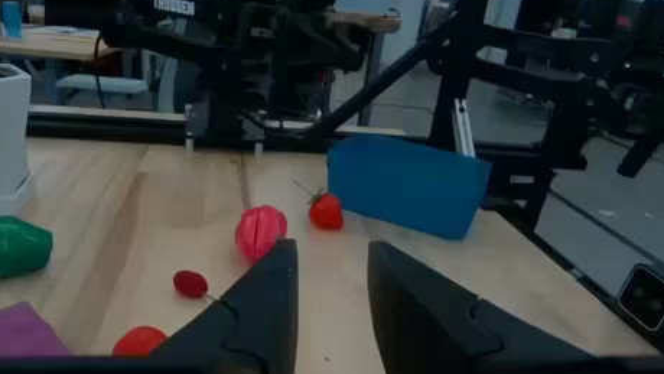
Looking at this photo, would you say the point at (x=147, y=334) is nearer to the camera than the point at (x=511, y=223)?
Yes
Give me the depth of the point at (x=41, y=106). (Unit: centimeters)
Estimated at 77.8 centimetres.
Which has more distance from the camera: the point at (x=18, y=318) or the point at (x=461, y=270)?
I'd go with the point at (x=461, y=270).
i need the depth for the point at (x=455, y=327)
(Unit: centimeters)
6.8 centimetres.
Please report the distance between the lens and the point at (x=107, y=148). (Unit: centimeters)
Approximately 67.1 centimetres.
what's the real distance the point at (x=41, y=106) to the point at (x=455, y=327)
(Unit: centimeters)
Looks like 90.1 centimetres.
